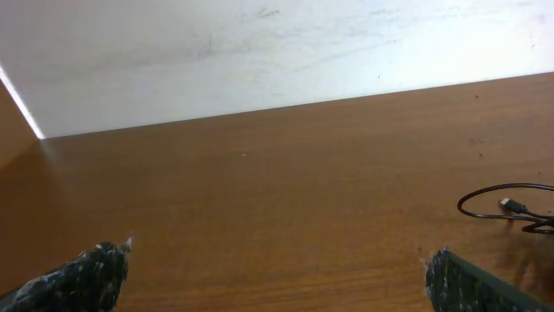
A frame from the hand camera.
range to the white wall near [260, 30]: 56 centimetres
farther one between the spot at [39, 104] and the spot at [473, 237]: the spot at [39, 104]
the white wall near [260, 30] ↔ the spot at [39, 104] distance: 48 centimetres
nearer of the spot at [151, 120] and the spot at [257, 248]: the spot at [257, 248]
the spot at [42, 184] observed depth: 52 centimetres
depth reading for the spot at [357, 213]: 35 centimetres
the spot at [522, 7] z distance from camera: 52 centimetres
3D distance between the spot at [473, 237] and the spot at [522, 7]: 45 centimetres
